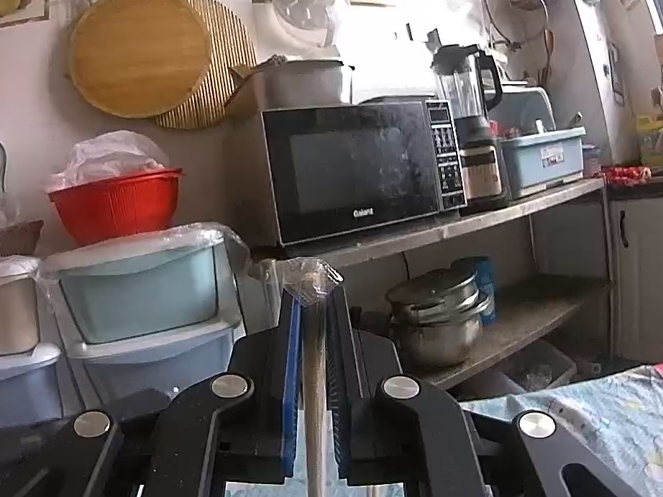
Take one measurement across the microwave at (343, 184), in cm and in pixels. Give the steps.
Real span ≈ 25.5 cm
Opposite edges: (332, 107), (351, 233)
Apparent span = √((351 - 332)² + (233 - 107)²) = 127 px
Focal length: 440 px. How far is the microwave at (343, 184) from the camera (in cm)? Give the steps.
Distance from the camera = focal length · real span / apparent span = 440 · 25.5 / 127 = 88.3 cm
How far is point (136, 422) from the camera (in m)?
0.070
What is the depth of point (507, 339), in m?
1.038
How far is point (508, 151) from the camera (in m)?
1.132
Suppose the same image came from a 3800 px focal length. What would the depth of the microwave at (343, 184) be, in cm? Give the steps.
Distance from the camera = focal length · real span / apparent span = 3800 · 25.5 / 127 = 763.0 cm
